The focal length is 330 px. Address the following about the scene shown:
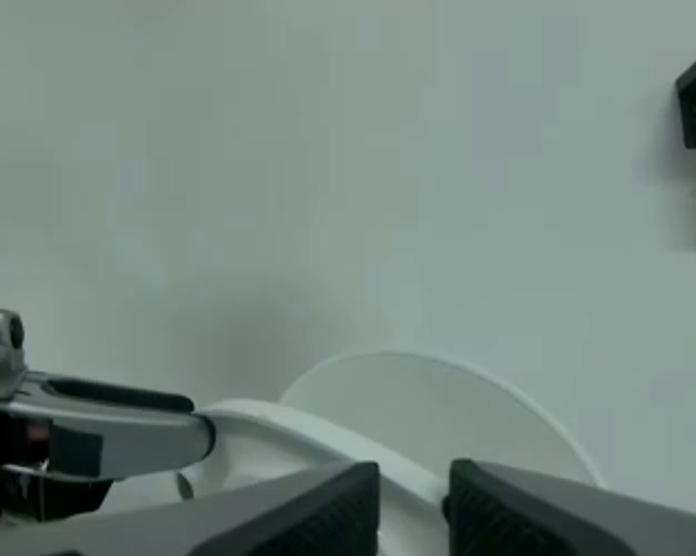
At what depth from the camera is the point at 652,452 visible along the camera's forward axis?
0.35 m

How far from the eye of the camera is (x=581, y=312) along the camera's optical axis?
0.39 metres

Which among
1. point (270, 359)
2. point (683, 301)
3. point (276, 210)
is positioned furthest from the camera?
point (270, 359)

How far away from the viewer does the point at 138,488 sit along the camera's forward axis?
65.9cm

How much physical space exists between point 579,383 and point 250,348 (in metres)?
0.62

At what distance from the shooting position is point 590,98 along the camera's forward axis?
1.137 feet

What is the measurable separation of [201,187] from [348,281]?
392mm

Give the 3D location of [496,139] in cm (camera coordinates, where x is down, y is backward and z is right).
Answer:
(-19.7, -41.7, 20.0)

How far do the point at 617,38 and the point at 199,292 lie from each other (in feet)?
2.92

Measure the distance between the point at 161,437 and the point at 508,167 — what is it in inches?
18.45

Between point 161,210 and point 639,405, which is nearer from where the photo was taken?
point 639,405

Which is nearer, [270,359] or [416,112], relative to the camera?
[416,112]

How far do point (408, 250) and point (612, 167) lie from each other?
1.035 ft

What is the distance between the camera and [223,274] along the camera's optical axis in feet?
2.29

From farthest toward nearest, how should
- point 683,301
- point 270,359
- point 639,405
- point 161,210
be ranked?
point 161,210 → point 270,359 → point 639,405 → point 683,301

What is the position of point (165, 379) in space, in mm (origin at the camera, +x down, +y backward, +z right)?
(243, -786, -458)

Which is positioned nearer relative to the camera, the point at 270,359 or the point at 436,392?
the point at 436,392

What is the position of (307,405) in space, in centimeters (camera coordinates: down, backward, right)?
(11.1, -28.4, -3.7)

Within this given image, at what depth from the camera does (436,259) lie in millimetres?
483

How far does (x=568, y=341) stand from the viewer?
0.41 metres

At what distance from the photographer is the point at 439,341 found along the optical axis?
1.638 ft

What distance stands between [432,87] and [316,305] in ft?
1.32

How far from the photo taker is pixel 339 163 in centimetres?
53.5
